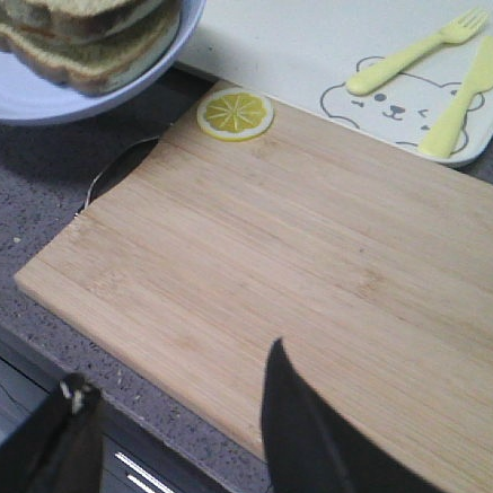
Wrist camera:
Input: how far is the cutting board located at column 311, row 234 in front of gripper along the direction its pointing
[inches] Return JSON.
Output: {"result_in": 9.6}
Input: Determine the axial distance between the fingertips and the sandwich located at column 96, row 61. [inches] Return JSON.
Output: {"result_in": 12.3}
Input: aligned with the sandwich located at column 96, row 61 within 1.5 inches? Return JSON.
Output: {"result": false}
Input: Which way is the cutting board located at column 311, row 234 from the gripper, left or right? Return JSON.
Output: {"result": "right"}
